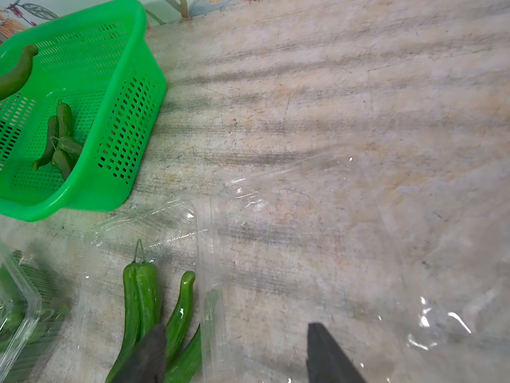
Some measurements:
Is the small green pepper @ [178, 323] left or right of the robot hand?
That's left.
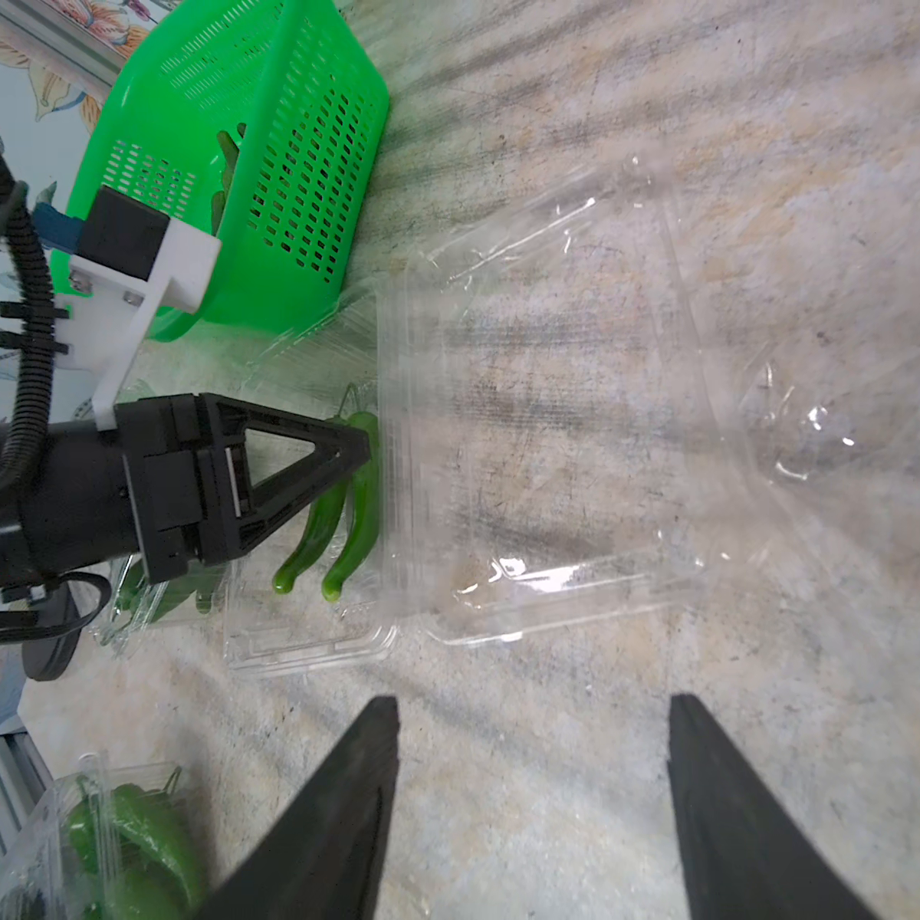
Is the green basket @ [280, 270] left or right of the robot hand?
That's left.
